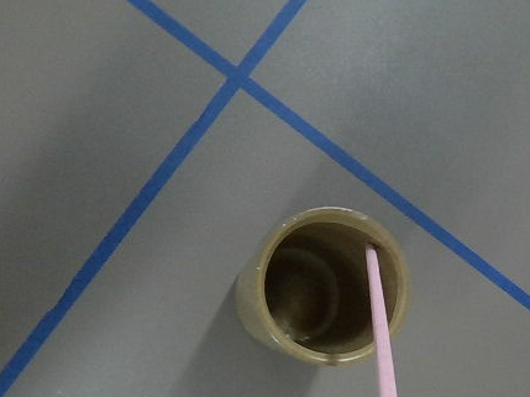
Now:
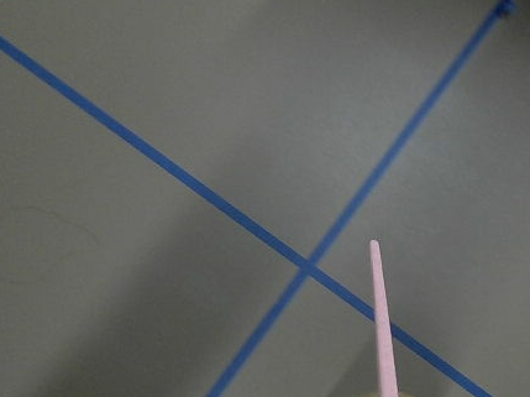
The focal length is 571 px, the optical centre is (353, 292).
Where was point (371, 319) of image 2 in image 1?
[318, 146]
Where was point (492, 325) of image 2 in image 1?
[465, 160]
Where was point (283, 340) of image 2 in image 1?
[206, 168]
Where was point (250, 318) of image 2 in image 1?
[162, 138]
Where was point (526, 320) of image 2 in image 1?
[507, 156]
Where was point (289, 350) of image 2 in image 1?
[214, 181]
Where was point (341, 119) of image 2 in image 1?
out of view
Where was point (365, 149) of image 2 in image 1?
out of view
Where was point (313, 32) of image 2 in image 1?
out of view
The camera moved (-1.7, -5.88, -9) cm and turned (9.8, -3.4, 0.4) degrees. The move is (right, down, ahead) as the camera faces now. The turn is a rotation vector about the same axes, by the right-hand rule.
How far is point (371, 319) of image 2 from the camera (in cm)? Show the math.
Same point in image 1: (318, 146)
Lens distortion: small
With the camera's turn undone = (318, 146) rotated by (-9.8, 3.4, -0.4) degrees = (352, 247)
Parallax in y = 247 - 319 = -72 px
Pixels from centre = 247 - 292 = -45 px
Depth = (focal length * move down - pixels from centre * move ahead) / parallax = (571 * (-5.88) - (-45) * (-9)) / (-72) = (-3357.48 - 405) / (-72) = -3762.48 / (-72) = 52.3 cm
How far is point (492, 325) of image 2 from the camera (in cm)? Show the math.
Same point in image 1: (465, 160)
Lens distortion: small
With the camera's turn undone = (465, 160) rotated by (-9.8, 3.4, -0.4) degrees = (497, 258)
Parallax in y = 258 - 325 = -67 px
Pixels from centre = 258 - 292 = -34 px
Depth = (focal length * move down - pixels from centre * move ahead) / parallax = (571 * (-5.88) - (-34) * (-9)) / (-67) = (-3357.48 - 306) / (-67) = -3663.48 / (-67) = 54.7 cm
